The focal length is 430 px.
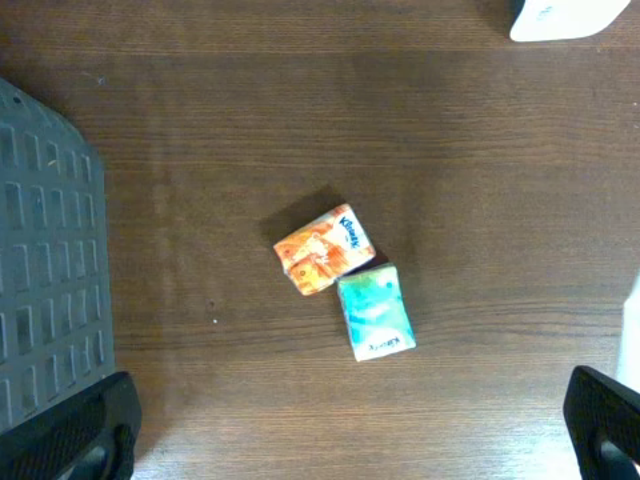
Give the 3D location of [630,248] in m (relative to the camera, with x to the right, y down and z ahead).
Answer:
(0.294, 0.008, 0.384)

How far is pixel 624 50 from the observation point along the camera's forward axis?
380mm

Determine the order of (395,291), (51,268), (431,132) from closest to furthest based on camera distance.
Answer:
(51,268), (395,291), (431,132)

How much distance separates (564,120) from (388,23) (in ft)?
0.612

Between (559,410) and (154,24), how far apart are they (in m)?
0.518

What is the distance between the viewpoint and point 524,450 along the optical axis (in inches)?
15.46

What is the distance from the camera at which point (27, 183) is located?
28.9 centimetres

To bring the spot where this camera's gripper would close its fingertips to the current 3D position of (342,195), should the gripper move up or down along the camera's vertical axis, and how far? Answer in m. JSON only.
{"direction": "up", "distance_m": 0.075}

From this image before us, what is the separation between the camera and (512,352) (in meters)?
0.391

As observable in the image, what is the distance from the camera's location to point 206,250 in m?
0.404

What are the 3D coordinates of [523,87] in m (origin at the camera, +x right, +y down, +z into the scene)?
(0.189, -0.142, 0.386)

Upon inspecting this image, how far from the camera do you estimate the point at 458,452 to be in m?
0.396

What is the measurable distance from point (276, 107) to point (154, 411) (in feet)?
0.985

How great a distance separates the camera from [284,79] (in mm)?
397

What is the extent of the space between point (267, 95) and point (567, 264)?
31.9 centimetres

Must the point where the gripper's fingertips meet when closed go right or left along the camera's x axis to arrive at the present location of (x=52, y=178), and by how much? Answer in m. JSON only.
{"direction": "left", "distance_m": 0.196}

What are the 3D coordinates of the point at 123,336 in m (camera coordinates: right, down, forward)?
(-0.178, 0.088, 0.409)

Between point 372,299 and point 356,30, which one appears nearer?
point 372,299

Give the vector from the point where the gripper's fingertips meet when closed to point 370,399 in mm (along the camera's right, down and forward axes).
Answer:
(40, 114, 304)

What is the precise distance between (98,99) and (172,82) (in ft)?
0.226

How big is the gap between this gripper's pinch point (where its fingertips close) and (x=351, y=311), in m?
0.278

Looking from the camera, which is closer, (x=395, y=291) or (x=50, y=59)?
(x=395, y=291)

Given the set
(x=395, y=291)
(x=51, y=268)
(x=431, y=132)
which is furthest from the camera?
(x=431, y=132)

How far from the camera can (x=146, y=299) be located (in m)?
0.407

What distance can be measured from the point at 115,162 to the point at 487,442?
43.0 cm

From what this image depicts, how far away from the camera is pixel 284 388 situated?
0.403 meters
